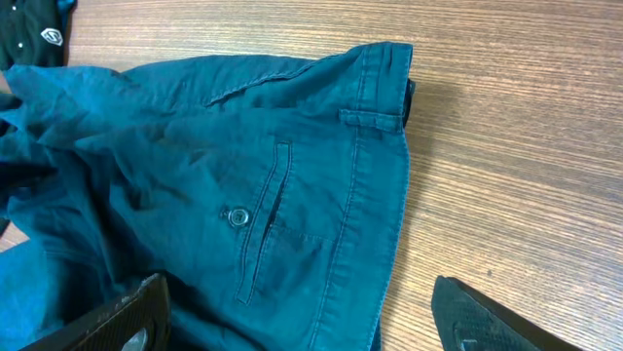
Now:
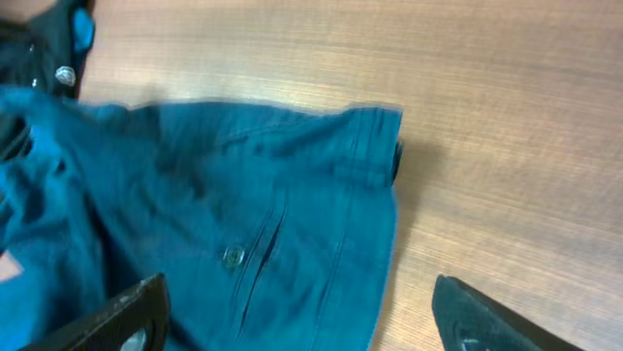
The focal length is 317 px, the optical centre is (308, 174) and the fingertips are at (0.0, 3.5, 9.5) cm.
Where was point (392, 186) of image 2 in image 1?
[403, 129]
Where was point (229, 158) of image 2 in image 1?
[226, 114]
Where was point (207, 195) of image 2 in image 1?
[205, 155]
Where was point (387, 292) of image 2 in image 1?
[400, 241]
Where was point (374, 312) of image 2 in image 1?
[387, 264]
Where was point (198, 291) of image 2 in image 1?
[204, 253]
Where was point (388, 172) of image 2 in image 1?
[400, 112]
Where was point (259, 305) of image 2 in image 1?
[269, 263]
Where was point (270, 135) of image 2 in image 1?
[269, 84]
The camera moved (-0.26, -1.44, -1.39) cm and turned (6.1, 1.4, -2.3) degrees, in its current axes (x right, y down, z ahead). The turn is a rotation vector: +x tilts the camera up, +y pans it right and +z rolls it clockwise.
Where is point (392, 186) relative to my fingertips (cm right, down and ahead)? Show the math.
Same point in image 1: (403, 129)
Lens distortion: small
With the camera's turn undone = (403, 129) rotated by (-6.1, -1.4, 2.3) degrees = (395, 167)
Shift in y = 167 − 186 = -19 px
Pixels from centre = 167 − 174 = -7 px
Depth = (focal length × move down − pixels from centre × move ahead) / shift = (317 × (-1.44) − (-7) × (-1.39)) / (-19) = (-456.48 − 9.73) / (-19) = -466.21 / (-19) = 24.5 cm
Right of the camera = (x − centre x) × depth / focal length = (392 − 308) × 24.5 / 317 = 6.5 cm
Down from the camera = (y − centre y) × depth / focal length = (186 − 174) × 24.5 / 317 = 0.9 cm
Offset = (right, down, depth) − fingertips = (6.5, 0.9, 24.5) − (0.0, 3.5, 9.5) = (6.5, -2.6, 15.0) cm
Between the fingers? no
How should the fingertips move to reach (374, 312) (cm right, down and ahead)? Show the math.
Same point in image 1: (387, 264)
Lens distortion: small
With the camera's turn undone = (387, 264) rotated by (-6.1, -1.4, 2.3) degrees = (377, 304)
Shift in y = 304 − 312 = -8 px, too small to triangulate
Depth ≈ 22.4 cm
Right of the camera = (x − centre x) × depth / focal length = (374 − 308) × 22.4 / 317 = 4.7 cm
Down from the camera = (y − centre y) × depth / focal length = (312 − 174) × 22.4 / 317 = 9.8 cm
Offset = (right, down, depth) − fingertips = (4.7, 9.8, 22.4) − (0.0, 3.5, 9.5) = (4.7, 6.3, 12.9) cm
Between the fingers? no
